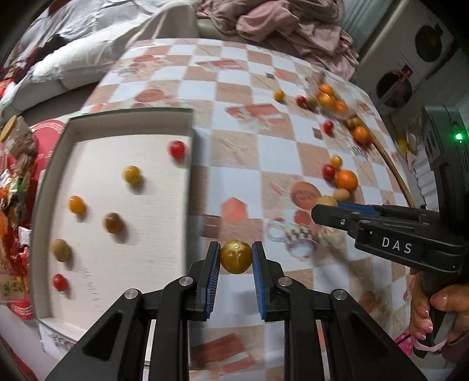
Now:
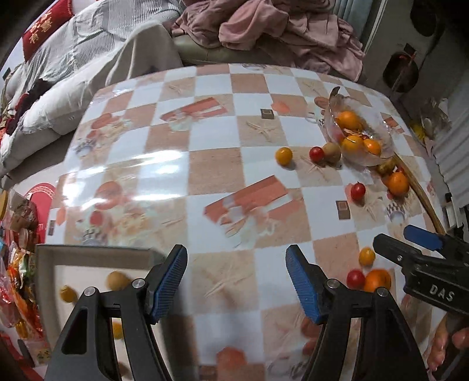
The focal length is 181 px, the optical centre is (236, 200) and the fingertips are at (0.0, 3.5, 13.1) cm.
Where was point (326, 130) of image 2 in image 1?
[309, 92]
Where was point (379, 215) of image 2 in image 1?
[345, 148]
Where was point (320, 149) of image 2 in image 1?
[304, 98]
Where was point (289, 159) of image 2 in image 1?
[282, 98]
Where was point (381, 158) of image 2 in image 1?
[348, 115]
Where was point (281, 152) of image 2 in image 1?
[277, 92]
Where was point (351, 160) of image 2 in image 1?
[325, 112]
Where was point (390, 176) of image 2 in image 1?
[355, 129]
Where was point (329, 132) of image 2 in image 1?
[311, 93]
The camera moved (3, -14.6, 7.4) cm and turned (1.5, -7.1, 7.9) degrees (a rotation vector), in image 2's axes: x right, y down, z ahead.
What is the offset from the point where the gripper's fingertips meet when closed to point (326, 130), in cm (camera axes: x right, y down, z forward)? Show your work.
Same point in image 1: (309, 92)
Lens distortion: too large to triangulate
Estimated depth ~ 22.6 cm
Right of the camera ~ 13.1 cm
Down from the camera ~ -10.1 cm
Offset = (right, down, depth) - fingertips = (13.1, -10.1, 22.6) - (0.0, 3.5, 13.1) = (13.1, -13.6, 9.5) cm
Between the fingers? no
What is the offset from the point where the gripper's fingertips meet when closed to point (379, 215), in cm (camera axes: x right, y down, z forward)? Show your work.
Same point in image 1: (345, 148)
Lens distortion: too large to triangulate
Estimated depth ~ 19.5 cm
Right of the camera ~ 20.0 cm
Down from the camera ~ 2.1 cm
Offset = (right, down, depth) - fingertips = (20.0, 2.1, 19.5) - (0.0, 3.5, 13.1) = (20.0, -1.4, 6.4) cm
Between the fingers? no
